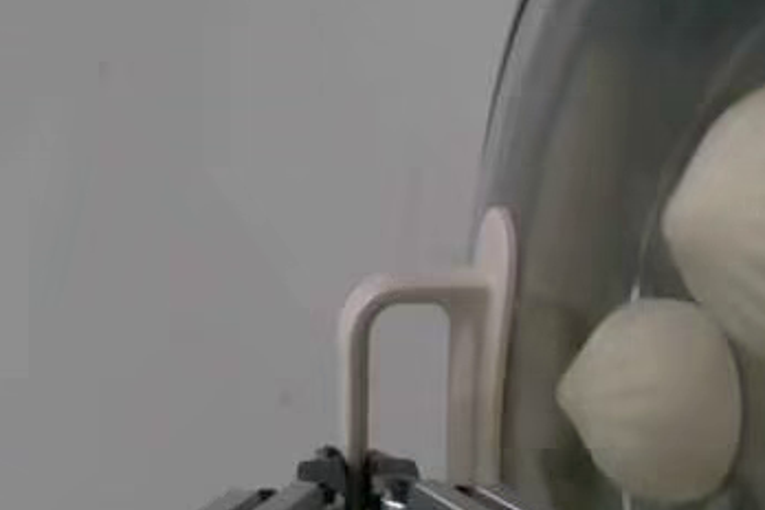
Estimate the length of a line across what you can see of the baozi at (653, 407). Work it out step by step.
Physical span ≈ 6.1 cm
Opposite edges: (589, 447), (731, 359)
Span in the image = √((731 - 589)² + (447 - 359)²) = 167 px
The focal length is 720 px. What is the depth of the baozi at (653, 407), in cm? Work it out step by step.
Distance = focal length × physical span / span in the image = 720 × 6.1 / 167 = 26.3 cm
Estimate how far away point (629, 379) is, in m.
0.271
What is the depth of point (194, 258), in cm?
50.5
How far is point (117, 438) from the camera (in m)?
0.520
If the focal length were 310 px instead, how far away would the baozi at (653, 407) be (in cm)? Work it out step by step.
Distance = focal length × physical span / span in the image = 310 × 6.1 / 167 = 11.3 cm
